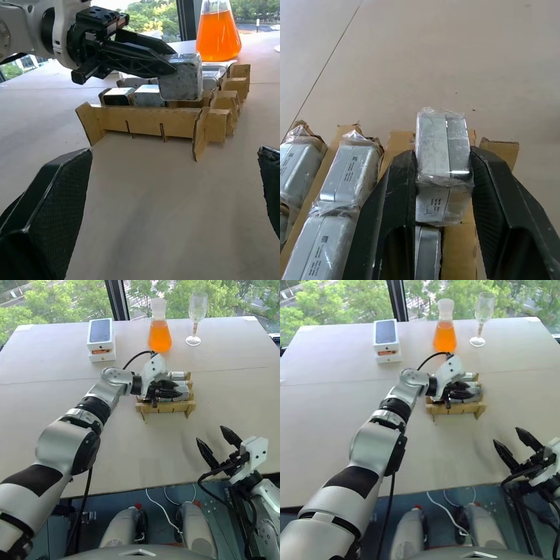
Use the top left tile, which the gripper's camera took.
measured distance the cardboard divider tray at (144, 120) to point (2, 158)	19.2 cm
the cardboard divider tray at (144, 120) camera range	25.7 cm
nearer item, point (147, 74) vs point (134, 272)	Point (134, 272)
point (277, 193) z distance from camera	8.1 cm
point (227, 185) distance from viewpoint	17.9 cm
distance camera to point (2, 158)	30.3 cm
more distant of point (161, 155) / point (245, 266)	Point (161, 155)
